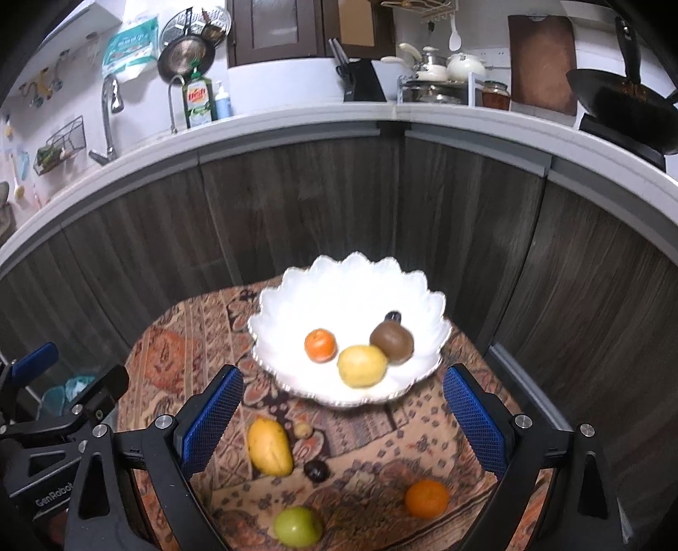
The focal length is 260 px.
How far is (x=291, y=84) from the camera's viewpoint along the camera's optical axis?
78.0cm

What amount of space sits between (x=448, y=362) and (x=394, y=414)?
11.2cm

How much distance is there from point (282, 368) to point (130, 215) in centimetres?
46.5

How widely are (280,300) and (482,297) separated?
36.2cm

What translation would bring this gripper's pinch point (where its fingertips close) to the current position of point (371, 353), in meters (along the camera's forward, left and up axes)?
(0.189, -0.035, -0.040)

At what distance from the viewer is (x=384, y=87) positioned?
86.1 centimetres

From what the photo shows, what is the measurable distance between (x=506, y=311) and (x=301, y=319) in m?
0.354

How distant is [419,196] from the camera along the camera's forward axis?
0.537 m

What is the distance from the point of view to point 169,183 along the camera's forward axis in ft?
1.359

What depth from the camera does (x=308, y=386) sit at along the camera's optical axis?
332mm

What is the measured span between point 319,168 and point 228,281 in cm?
34.4

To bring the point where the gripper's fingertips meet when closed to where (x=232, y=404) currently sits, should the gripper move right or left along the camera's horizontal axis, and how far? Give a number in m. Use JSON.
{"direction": "left", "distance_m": 0.047}

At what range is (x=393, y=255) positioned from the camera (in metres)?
0.740

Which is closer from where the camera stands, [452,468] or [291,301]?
[452,468]

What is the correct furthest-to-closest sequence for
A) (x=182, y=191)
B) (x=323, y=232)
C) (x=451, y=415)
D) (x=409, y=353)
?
(x=323, y=232), (x=182, y=191), (x=409, y=353), (x=451, y=415)

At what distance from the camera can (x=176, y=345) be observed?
0.401 metres

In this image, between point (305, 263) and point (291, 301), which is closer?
point (291, 301)

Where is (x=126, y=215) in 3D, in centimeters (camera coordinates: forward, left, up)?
(40.1, 46.6, 16.3)

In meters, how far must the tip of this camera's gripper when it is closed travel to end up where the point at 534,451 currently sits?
0.097

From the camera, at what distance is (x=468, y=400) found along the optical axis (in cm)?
8.4

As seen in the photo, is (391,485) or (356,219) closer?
(391,485)

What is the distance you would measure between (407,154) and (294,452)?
23.64 inches

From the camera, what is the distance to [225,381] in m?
0.094

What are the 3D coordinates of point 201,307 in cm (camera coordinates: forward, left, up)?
(48.0, 28.9, -3.3)

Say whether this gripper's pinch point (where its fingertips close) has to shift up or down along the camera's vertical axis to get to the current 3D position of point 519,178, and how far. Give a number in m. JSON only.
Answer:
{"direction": "up", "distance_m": 0.198}

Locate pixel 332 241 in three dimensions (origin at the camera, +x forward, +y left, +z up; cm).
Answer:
(64.7, 2.7, 12.5)

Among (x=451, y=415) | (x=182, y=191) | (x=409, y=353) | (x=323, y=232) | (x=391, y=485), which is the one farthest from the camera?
(x=323, y=232)
